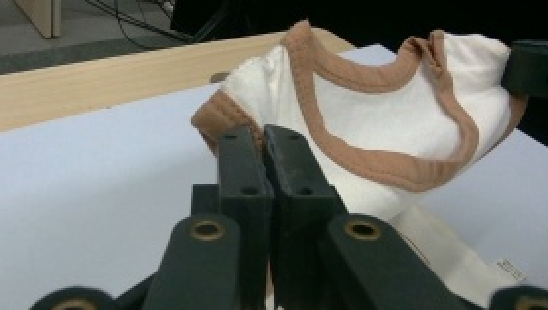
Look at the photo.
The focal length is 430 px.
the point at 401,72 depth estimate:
20.7 centimeters.
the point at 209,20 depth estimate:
142.8 centimeters.
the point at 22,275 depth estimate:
20.5 centimeters.
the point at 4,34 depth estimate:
144.8 centimeters.
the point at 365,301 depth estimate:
5.8 centimeters.
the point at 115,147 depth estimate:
29.4 centimeters.
